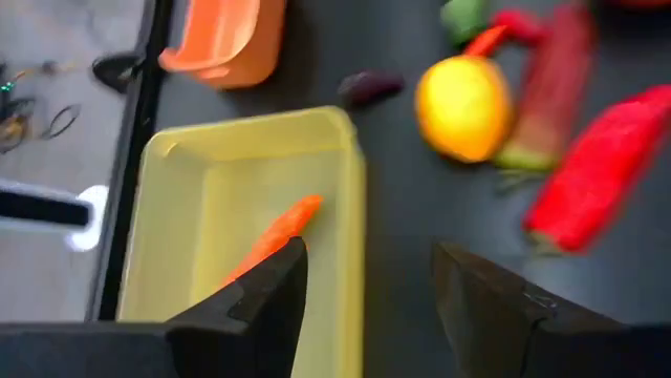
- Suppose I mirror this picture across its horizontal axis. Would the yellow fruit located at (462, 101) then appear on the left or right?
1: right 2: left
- 1
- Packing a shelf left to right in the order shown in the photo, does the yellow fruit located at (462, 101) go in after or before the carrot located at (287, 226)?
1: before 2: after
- 2
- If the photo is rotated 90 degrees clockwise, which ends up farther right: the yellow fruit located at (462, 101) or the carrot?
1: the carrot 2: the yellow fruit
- 2
